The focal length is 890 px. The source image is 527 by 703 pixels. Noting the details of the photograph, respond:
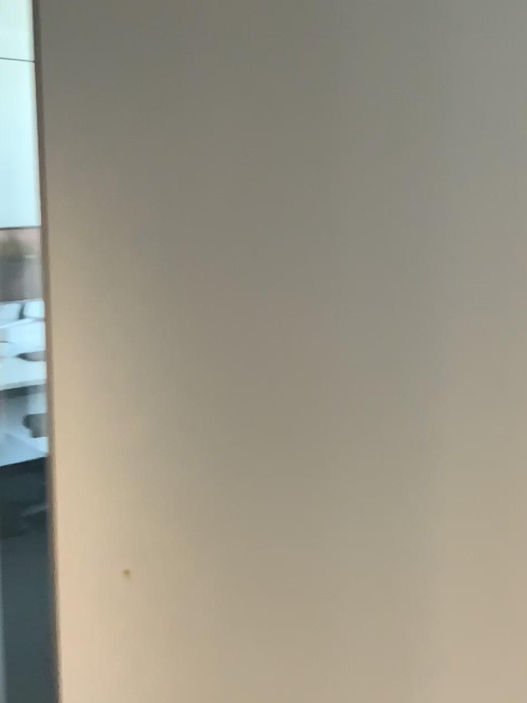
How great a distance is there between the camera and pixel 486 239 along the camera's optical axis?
29.0 inches

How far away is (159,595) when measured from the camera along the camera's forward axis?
1.23 m

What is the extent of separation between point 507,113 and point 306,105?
243 millimetres

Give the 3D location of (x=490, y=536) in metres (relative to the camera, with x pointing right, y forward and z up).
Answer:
(0.20, 0.77, -0.16)

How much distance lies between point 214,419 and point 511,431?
43 centimetres

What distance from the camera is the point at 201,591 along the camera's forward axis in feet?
3.77

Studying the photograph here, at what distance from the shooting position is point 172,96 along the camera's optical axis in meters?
1.07

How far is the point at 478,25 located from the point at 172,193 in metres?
0.47

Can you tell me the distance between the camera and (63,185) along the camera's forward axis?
1304mm

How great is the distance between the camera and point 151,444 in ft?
3.92

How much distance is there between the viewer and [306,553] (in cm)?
97

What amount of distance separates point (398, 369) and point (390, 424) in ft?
0.18

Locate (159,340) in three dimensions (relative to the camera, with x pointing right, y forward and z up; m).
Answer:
(-0.13, 1.14, 0.01)

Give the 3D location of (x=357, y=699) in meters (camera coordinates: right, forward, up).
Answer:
(0.10, 0.94, -0.36)

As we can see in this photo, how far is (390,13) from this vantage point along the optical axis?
790 millimetres

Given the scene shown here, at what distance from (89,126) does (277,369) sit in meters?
0.49

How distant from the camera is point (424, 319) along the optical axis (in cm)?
80
